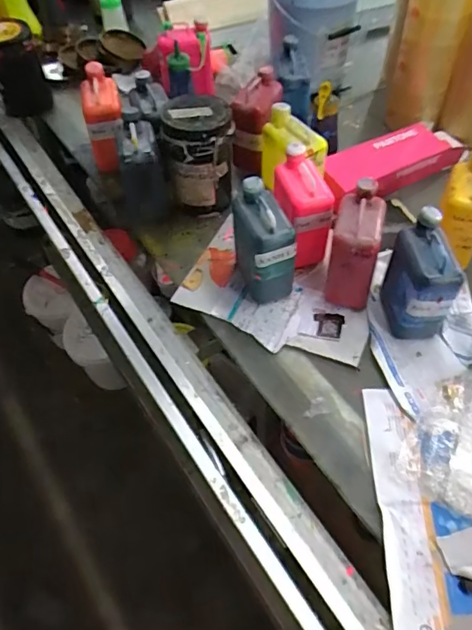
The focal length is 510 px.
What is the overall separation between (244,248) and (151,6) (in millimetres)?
711

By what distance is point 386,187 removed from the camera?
0.883 m

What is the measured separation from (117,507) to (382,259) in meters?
1.113

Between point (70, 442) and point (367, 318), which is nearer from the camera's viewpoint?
point (367, 318)

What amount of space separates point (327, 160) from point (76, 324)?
0.849 metres

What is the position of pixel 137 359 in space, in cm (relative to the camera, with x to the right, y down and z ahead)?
(-13.1, 5.9, 68.0)

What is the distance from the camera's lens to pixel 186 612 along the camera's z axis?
110.2 cm

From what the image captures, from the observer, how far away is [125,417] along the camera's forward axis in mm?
1502

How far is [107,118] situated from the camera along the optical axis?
82.6 centimetres

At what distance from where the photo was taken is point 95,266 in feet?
2.549

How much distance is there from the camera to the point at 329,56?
1005mm

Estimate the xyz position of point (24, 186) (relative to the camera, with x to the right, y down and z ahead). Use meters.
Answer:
(-0.353, -0.215, 0.853)

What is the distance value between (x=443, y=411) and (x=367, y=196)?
300 mm

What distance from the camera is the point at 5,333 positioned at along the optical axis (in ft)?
5.590

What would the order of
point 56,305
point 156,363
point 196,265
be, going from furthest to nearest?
point 56,305
point 196,265
point 156,363

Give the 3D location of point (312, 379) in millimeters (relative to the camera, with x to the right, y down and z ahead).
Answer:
(105, 89, 695)

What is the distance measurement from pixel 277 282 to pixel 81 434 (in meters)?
1.033

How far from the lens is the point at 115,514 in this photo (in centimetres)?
148.3

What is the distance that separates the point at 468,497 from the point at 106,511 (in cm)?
115.7

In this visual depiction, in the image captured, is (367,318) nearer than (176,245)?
Yes

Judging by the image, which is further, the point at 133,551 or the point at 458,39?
the point at 133,551

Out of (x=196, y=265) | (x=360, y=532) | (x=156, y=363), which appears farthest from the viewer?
(x=360, y=532)

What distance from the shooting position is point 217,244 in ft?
2.795
